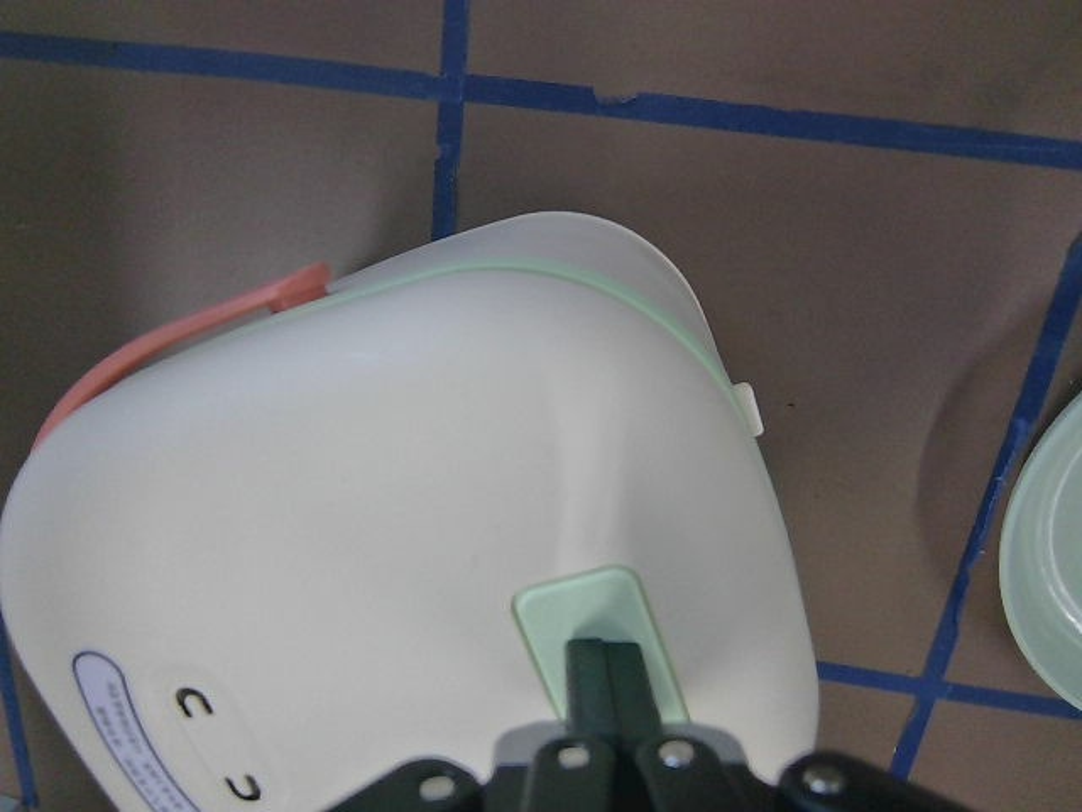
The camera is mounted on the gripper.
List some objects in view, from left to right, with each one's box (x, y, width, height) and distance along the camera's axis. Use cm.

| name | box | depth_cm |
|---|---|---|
| white plastic container | [0, 213, 817, 599] | 15.8 |
| pale green plate | [999, 398, 83, 311] | 31.5 |

